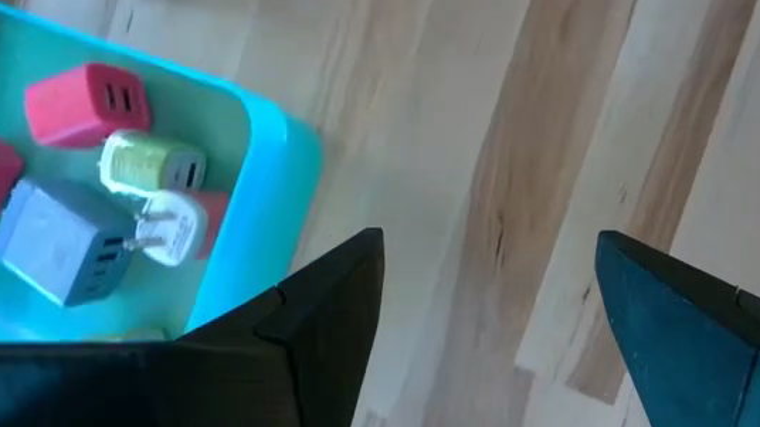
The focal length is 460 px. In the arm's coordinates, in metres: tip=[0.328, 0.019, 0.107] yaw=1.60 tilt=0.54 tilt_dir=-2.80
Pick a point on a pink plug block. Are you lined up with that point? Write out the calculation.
Pink plug block: at (87, 102)
Where the gripper would land: (512, 257)
Error right in the picture ≈ -0.197 m
Error up in the picture ≈ 0.073 m
Picture right, in the arm's axes = (cos(yaw), sin(yaw)) = (cos(1.60), sin(1.60)) = (-0.029, 1.000)
Picture up, in the arm's axes = (-sin(yaw), cos(yaw)) = (-1.000, -0.029)
Move = error right * picture right + error up * picture up = -0.197 * (-0.029, 1.000) + 0.073 * (-1.000, -0.029) = (-0.067, -0.199) m
New position = tip + move = (0.328, 0.019) + (-0.067, -0.199) = (0.261, -0.180) m
Length of the move = sqrt((-0.067)^2 + (-0.199)^2) = 0.210 m
Lined up (within 0.02 m)? 0.210 >= 0.02, so no
